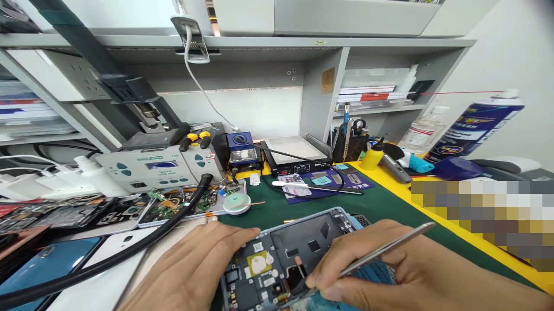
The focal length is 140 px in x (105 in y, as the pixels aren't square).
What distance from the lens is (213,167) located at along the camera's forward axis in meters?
0.29

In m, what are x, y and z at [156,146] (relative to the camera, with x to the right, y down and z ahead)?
(-0.217, -0.022, 0.254)

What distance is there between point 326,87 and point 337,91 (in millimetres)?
36

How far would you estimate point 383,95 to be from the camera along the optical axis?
0.34 metres

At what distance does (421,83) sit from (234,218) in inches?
26.09

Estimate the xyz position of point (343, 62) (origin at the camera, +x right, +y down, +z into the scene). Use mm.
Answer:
(139, -250, 282)

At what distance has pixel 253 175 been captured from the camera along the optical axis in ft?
1.17

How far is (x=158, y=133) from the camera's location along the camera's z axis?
285 mm

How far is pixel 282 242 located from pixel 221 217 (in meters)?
0.14

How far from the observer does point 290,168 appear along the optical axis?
337mm

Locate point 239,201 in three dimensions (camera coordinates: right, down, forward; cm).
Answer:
(-6.2, 10.7, 24.2)

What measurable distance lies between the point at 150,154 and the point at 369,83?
20.46 inches

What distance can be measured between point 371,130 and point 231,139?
55.8 centimetres

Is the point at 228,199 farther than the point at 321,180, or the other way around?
the point at 321,180

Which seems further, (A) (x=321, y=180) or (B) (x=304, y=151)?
(B) (x=304, y=151)

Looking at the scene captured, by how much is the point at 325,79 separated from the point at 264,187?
0.37 m

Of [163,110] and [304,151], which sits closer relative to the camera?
[163,110]

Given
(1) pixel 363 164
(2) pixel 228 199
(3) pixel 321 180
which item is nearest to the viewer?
(2) pixel 228 199

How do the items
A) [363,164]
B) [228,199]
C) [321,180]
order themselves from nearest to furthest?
[228,199], [321,180], [363,164]

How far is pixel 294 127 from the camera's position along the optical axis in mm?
553

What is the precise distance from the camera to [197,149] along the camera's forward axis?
10.48 inches

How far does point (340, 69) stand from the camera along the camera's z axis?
0.950 feet

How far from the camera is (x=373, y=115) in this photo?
0.54 metres
